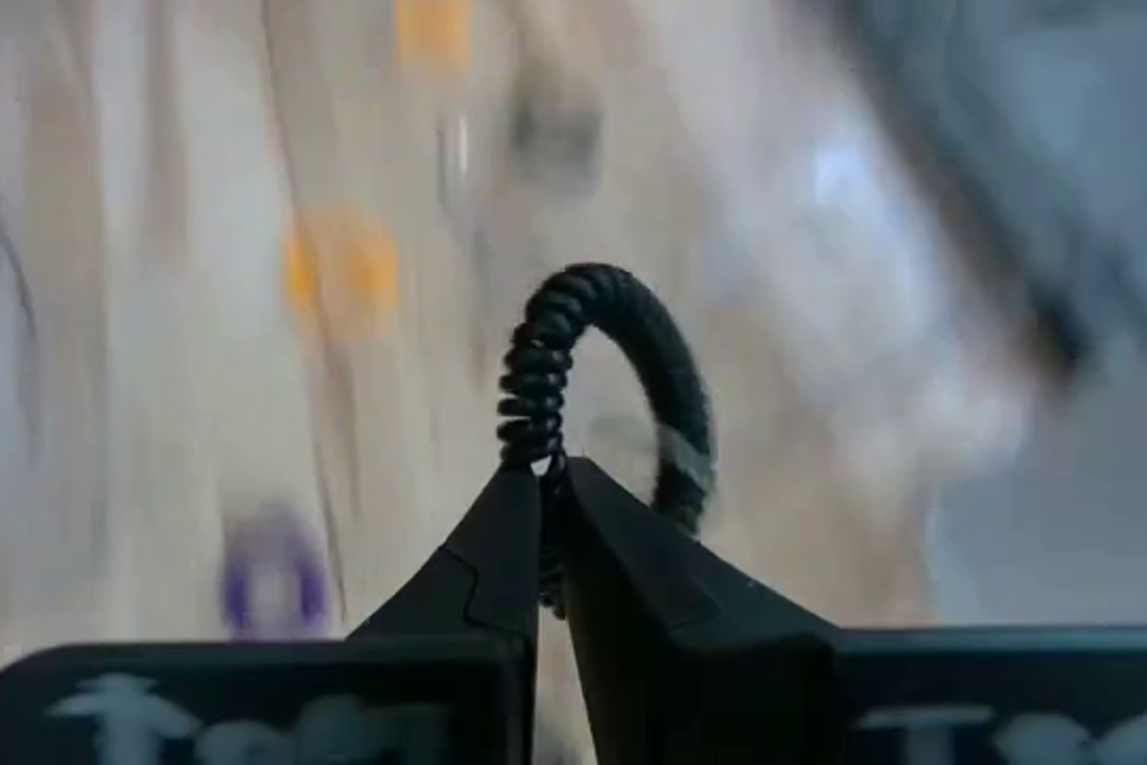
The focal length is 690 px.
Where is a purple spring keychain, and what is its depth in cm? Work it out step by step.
Pixel: (272, 559)
Edge pixels: (221, 570), (323, 570)
Size in the image = 323 − 221 = 102 px
Physical size ≈ 4.3 cm
Distance = focal length × physical size / size in the image = 690 × 4.3 / 102 = 29.1 cm
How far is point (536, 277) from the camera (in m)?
0.358
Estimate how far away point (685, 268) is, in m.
0.364
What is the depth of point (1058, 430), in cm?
33.4
